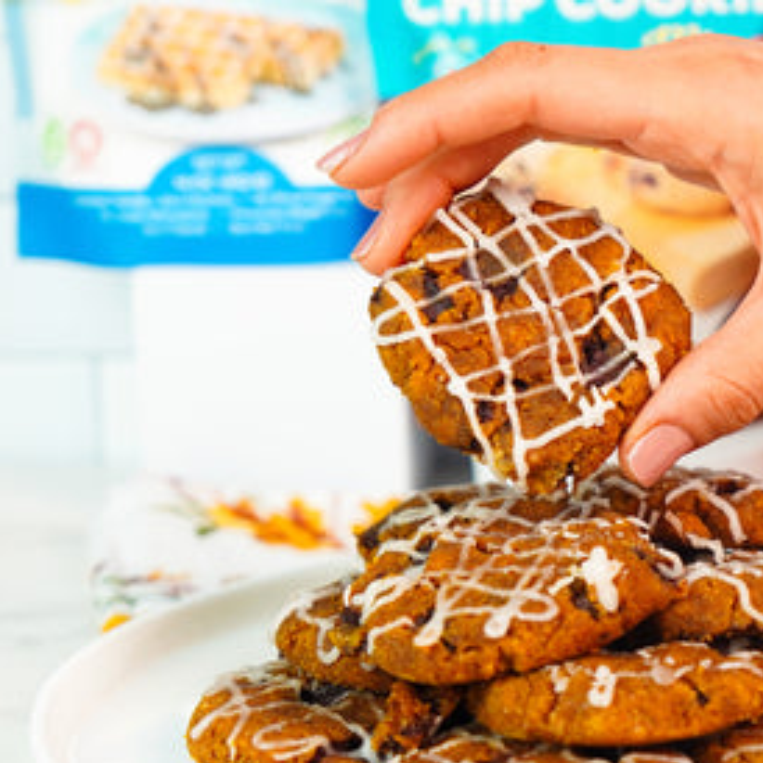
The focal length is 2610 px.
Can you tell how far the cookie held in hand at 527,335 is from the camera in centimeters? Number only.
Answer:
61.8
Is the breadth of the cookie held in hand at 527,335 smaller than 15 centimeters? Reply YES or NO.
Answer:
YES
